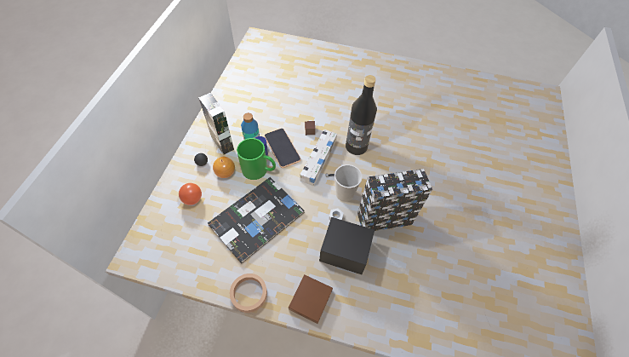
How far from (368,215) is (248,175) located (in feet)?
1.323

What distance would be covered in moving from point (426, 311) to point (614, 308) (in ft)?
1.450

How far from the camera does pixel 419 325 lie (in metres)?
0.958

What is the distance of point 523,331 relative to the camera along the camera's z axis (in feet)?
3.145

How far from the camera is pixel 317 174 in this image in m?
1.153

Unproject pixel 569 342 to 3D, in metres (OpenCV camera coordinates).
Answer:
(0.645, 0.415, 0.947)

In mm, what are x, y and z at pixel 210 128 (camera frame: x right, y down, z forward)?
(-336, -162, 1188)

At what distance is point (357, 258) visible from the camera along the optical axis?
0.964 meters

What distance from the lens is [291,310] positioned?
3.151 ft

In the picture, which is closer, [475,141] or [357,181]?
[357,181]

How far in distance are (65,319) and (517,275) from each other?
1754mm

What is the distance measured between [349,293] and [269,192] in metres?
0.381

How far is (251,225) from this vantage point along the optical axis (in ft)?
3.542

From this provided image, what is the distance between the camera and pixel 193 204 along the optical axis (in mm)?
1098

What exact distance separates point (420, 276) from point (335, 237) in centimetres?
26.4

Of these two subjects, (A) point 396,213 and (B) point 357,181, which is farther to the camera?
(B) point 357,181

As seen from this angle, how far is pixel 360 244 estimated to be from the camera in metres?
0.985

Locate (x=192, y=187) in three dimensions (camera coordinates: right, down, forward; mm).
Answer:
(-359, 28, 1083)

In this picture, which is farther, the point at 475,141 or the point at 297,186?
the point at 475,141

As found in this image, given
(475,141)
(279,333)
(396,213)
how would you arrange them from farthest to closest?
(279,333) → (475,141) → (396,213)

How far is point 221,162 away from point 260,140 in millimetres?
140

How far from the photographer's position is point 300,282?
3.228ft

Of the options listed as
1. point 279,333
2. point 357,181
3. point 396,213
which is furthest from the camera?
point 279,333
